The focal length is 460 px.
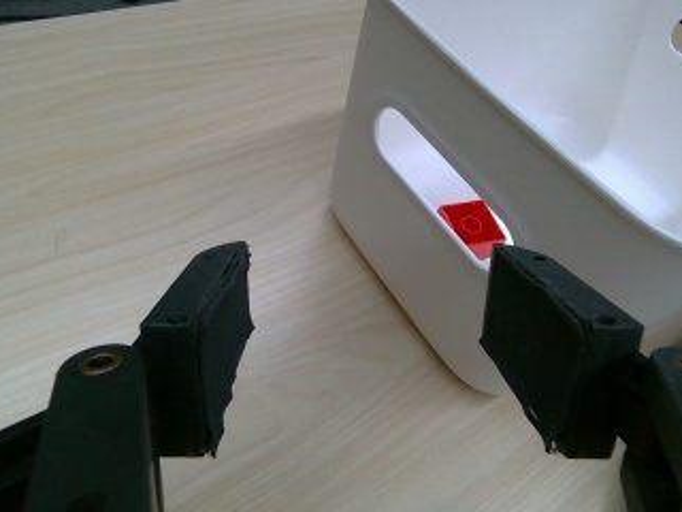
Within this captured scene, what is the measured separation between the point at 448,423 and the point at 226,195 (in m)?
0.186

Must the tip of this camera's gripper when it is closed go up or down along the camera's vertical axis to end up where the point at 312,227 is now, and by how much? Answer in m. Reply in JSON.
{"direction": "up", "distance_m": 0.025}

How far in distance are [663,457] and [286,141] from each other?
0.299 m

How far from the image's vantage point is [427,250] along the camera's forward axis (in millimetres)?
212

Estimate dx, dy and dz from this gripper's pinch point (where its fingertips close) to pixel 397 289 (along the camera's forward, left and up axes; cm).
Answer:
(13.9, -2.4, -1.0)

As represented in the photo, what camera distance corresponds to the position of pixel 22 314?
0.227 meters

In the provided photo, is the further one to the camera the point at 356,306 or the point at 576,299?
the point at 356,306

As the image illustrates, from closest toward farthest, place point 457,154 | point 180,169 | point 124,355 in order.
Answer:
point 124,355, point 457,154, point 180,169

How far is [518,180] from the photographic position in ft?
0.499

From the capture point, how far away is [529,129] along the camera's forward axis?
0.456 ft

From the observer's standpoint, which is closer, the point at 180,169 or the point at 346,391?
the point at 346,391

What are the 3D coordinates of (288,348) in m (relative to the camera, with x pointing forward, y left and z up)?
(0.243, 0.028, -0.049)

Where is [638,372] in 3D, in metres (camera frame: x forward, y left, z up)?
(0.071, -0.045, -0.018)

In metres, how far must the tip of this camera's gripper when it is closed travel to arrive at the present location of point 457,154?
0.081

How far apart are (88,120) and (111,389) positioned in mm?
303

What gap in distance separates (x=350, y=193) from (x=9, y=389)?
0.625 feet

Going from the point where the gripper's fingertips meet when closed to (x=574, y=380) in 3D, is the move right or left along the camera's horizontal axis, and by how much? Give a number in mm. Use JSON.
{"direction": "right", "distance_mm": 30}

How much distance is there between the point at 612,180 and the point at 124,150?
358mm

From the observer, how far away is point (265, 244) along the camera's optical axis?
27.7 cm

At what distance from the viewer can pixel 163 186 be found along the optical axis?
0.287m

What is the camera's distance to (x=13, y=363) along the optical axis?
21.4cm

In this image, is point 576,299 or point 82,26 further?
point 82,26

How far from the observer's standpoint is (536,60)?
13.05 inches

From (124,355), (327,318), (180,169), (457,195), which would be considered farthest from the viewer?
(457,195)

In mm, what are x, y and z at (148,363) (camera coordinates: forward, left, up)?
(71, 30, -17)

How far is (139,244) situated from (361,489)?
0.176 m

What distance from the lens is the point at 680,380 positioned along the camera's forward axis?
0.062 metres
